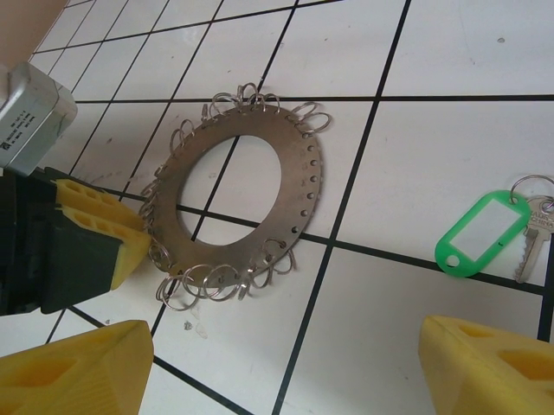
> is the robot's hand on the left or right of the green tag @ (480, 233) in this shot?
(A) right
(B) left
B
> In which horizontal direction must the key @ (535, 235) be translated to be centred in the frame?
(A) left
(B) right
A
